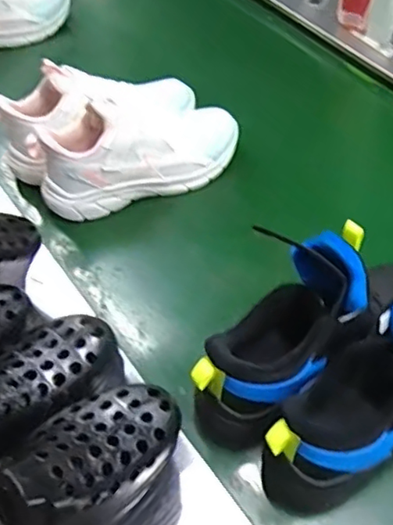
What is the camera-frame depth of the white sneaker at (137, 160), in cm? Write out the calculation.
Opposite edges: (39, 187), (239, 127)
Actual size across the line of sight ≈ 26.8 cm
Size in pixels = √((239 - 39)² + (187 - 127)²) = 209 px
Focal length ≈ 580 px
Distance = focal length × actual size / size in pixels = 580 × 26.8 / 209 = 74.4 cm
